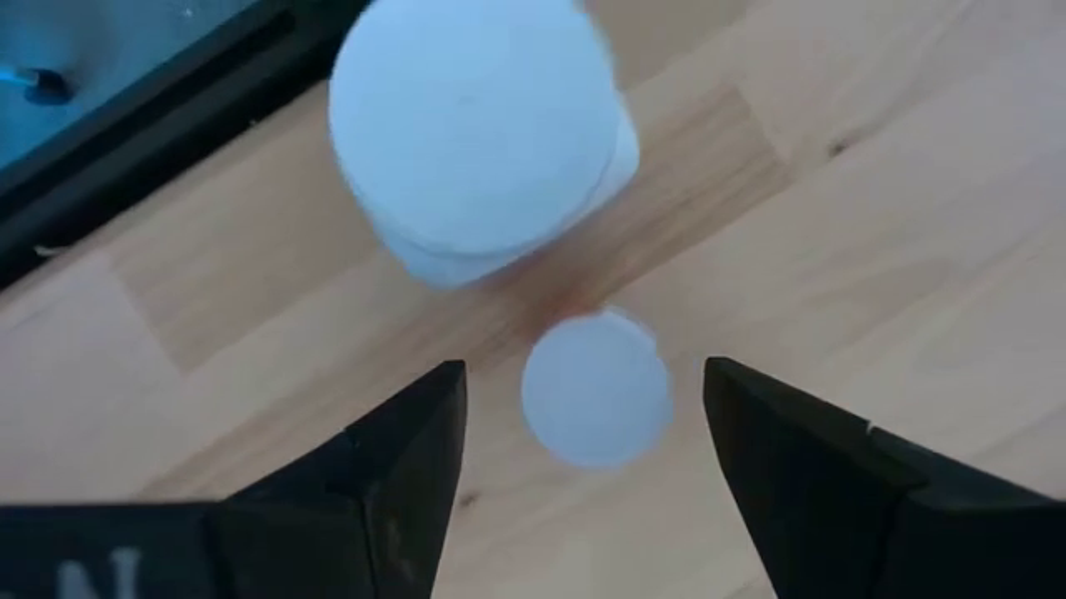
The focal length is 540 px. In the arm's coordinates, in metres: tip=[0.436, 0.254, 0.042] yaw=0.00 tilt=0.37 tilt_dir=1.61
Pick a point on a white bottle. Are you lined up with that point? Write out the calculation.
White bottle: pixel (483, 132)
Spot straight below the gripper: (580, 387)
Offset right in the picture ~ -0.016 m
Offset up in the picture ~ 0.040 m
Picture right, in the arm's axes = (cos(yaw), sin(yaw)) = (cos(0.00), sin(0.00)) = (1.000, 0.000)
Picture up, in the arm's axes = (-sin(yaw), cos(yaw)) = (0.000, 1.000)
Move = offset right * picture right + offset up * picture up = -0.016 * (1.000, 0.000) + 0.040 * (0.000, 1.000) = (-0.016, 0.040) m
Goal = tip + move = (0.436, 0.254) + (-0.016, 0.040) = (0.420, 0.294) m
Distance to move = sqrt((-0.016)**2 + 0.040**2) = 0.043 m
Lined up (within 0.02 m)? 0.043 >= 0.02, so no
